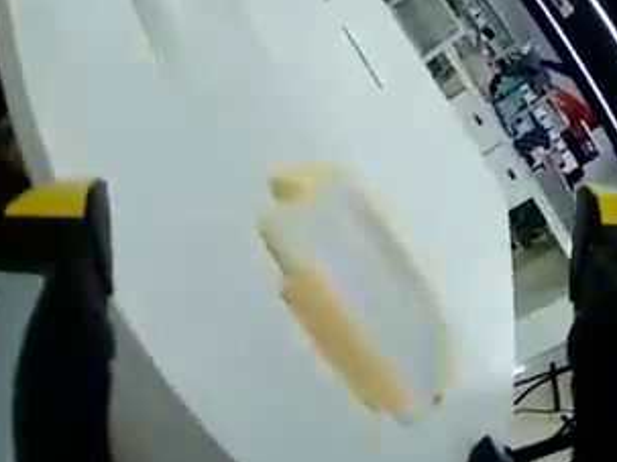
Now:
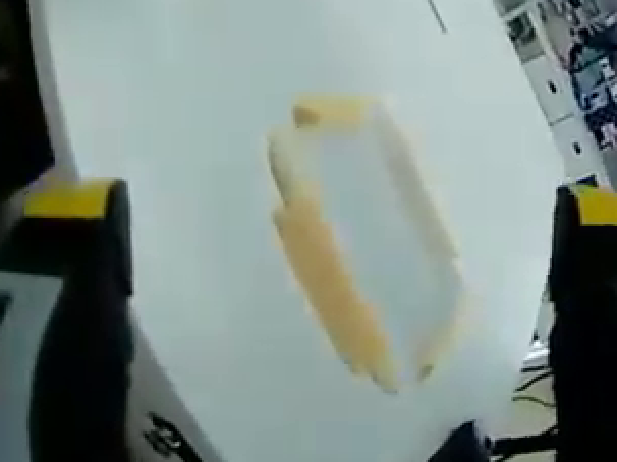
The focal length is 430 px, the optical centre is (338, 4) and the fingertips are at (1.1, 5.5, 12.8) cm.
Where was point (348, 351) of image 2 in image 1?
[366, 395]
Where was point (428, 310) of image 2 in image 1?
[426, 348]
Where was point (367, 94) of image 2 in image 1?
[328, 157]
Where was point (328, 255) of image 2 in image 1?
[334, 315]
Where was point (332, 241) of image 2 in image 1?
[338, 302]
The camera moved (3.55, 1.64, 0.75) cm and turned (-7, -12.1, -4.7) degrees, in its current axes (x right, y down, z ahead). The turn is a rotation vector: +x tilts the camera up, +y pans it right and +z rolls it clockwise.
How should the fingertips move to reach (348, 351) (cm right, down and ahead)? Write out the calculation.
Match in image 1: (366, 395)
Lens distortion: large, but it mostly cancels out here
Corrected for the turn = (366, 395) rotated by (7, 12.1, 4.7) degrees = (424, 321)
Disparity in x = 424 − 348 = 76 px
Pixels from centre = 424 − 338 = 86 px
Depth = (focal length × move right − pixels from centre × move ahead) / disparity = (430 × 3.55 − 86 × 0.75) / 76 = (1526.5 − 64.5) / 76 = 1462 / 76 = 19.2 cm
Right of the camera ≈ 0.6 cm
Down from the camera ≈ 20.5 cm
Offset = (right, down, depth) − fingertips = (0.6, 20.5, 19.2) − (1.1, 5.5, 12.8) = (-0.5, 15.0, 6.4) cm
Is that point where the fingertips would close? no
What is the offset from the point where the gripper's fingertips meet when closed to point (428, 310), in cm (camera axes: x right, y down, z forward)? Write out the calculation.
Match in image 1: (426, 348)
Lens distortion: too large to triangulate
Depth ≈ 26.9 cm
Right of the camera ≈ 7.1 cm
Down from the camera ≈ 24.0 cm
Offset = (right, down, depth) − fingertips = (7.1, 24.0, 26.9) − (1.1, 5.5, 12.8) = (6.0, 18.5, 14.1) cm
Is that point where the fingertips would close? no
